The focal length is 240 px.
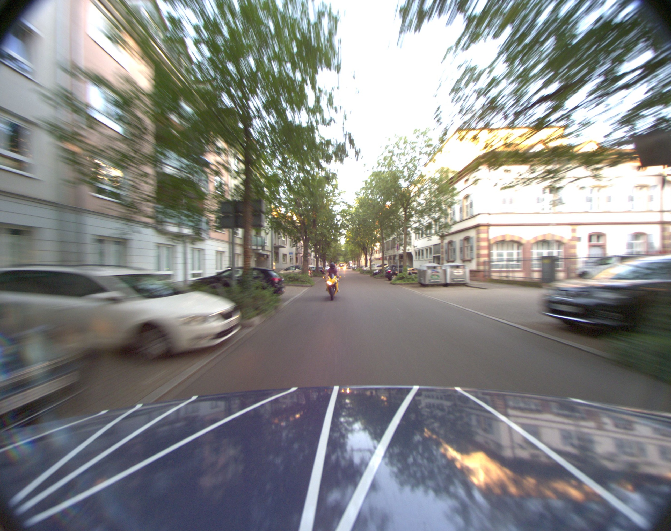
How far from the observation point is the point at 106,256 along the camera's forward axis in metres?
9.17

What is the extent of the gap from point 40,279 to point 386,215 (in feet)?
71.3

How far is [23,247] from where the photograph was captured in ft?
22.5

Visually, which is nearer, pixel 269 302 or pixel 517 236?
pixel 269 302

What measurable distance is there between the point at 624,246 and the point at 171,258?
31.6m

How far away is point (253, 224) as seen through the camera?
351 inches

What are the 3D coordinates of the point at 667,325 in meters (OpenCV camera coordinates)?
(4.88, 0.84, 3.48)

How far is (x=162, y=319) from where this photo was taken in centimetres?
384

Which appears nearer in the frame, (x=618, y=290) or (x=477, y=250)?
(x=618, y=290)

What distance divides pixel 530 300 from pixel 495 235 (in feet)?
33.3

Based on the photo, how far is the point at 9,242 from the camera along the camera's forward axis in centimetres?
652

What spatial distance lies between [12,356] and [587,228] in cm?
2785

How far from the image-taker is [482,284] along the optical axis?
17.1 metres

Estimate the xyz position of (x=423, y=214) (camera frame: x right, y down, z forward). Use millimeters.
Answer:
(6556, -4041, 17803)

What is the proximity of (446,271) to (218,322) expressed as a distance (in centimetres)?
1505

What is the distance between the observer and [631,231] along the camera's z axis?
59.5 ft

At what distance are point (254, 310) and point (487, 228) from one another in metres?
18.5

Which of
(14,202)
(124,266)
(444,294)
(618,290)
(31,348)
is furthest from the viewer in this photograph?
(444,294)

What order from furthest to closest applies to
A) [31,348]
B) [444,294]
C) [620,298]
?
[444,294] → [620,298] → [31,348]

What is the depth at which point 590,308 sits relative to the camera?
464cm

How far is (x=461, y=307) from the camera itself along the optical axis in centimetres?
911

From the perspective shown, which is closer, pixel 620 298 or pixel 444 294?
pixel 620 298

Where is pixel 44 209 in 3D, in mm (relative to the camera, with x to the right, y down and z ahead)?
(-8768, -1769, 7073)
